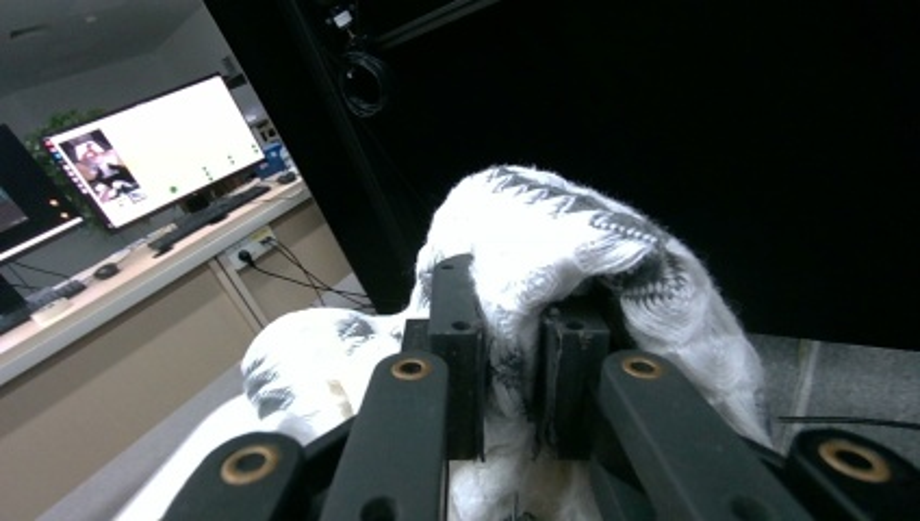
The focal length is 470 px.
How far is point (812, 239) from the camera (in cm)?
95.6
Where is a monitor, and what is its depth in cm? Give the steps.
Location: (142, 157)
Opposite edges: (135, 105), (177, 202)
Size in the image = sqrt((177 - 135)^2 + (202 - 105)^2) = 106 px
Real size: about 35.3 cm
Distance = focal length * real size / size in the image = 470 * 35.3 / 106 = 156.5 cm
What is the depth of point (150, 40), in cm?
488.6
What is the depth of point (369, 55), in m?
1.231
